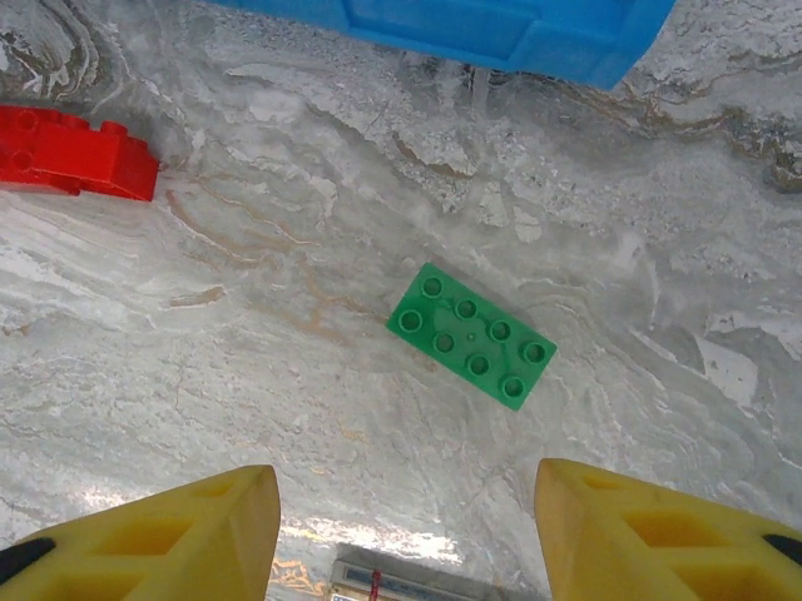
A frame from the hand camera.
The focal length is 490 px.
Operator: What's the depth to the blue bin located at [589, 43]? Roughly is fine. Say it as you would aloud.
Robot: Seventeen centimetres
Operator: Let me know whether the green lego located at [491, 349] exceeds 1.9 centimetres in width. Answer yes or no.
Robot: Yes
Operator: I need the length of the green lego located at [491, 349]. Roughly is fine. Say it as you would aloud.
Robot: Six centimetres
